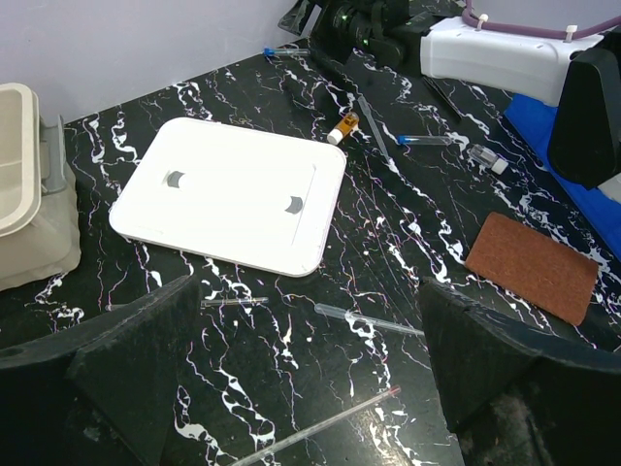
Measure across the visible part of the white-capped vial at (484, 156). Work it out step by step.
Actual size ≈ 6.1 cm
Edge pixels: (470, 147), (504, 169)
Apparent size = sqrt((504 - 470)^2 + (169 - 147)^2) = 40 px
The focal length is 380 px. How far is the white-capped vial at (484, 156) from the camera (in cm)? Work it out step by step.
Depth = focal length * actual size / apparent size = 380 * 6.1 / 40 = 58.0 cm
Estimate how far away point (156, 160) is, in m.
0.56
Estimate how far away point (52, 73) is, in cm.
55.1
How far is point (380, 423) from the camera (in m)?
0.40
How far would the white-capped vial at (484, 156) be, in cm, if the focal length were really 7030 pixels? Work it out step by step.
Depth = focal length * actual size / apparent size = 7030 * 6.1 / 40 = 1072.1 cm
